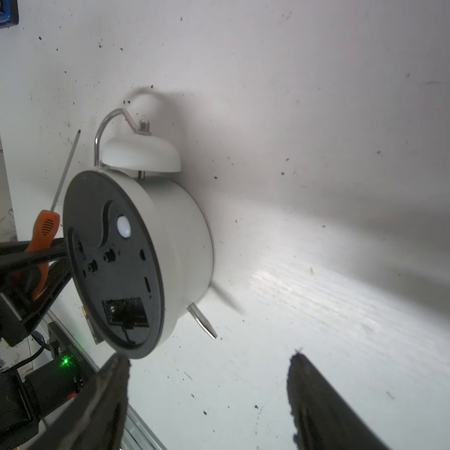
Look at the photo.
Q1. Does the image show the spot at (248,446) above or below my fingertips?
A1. The spot at (248,446) appears below the fingertips in the image.

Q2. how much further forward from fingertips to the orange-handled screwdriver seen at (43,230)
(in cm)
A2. I'd say 13.1 cm.

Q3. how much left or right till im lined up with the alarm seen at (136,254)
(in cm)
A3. Roughly 3.8 cm left.

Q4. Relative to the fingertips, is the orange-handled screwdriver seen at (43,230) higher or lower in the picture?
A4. The orange-handled screwdriver seen at (43,230) is higher in the picture.

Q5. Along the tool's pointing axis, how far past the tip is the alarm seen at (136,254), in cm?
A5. Around 5.7 cm to go.

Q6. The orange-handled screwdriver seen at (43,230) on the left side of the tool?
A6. yes

